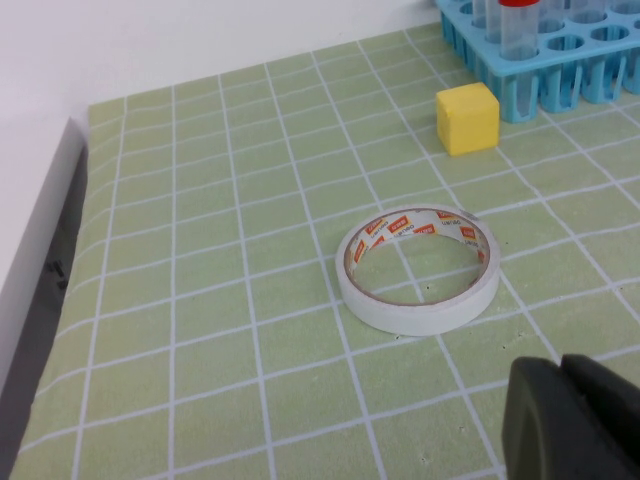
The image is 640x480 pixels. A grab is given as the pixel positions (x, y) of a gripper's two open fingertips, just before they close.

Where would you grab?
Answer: [[460, 266], [517, 261]]

